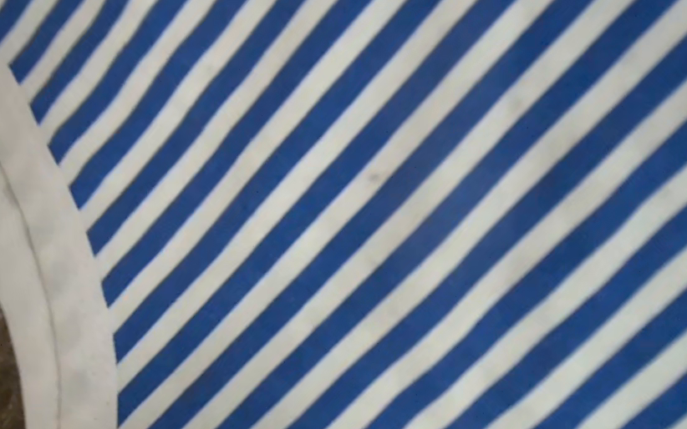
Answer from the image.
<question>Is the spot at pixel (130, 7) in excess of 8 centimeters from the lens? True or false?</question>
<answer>True</answer>
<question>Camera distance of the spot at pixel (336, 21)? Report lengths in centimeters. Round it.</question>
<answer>12 centimeters</answer>
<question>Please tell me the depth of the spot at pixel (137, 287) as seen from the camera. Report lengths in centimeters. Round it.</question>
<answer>11 centimeters</answer>
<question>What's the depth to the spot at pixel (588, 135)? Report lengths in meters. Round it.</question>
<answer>0.12 meters</answer>
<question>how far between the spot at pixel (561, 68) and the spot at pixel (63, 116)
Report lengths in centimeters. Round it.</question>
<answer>9 centimeters</answer>
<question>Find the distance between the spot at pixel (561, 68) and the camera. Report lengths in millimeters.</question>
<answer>116 millimeters</answer>
